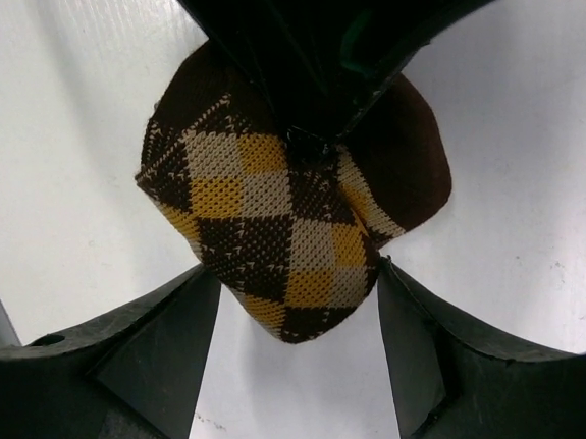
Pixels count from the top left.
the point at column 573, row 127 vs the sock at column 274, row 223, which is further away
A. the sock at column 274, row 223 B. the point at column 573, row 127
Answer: B
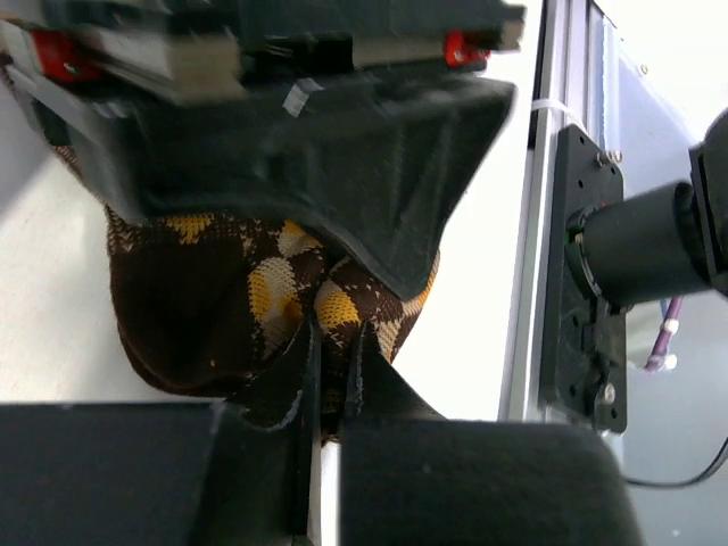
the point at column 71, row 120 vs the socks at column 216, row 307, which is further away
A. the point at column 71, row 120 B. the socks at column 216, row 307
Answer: B
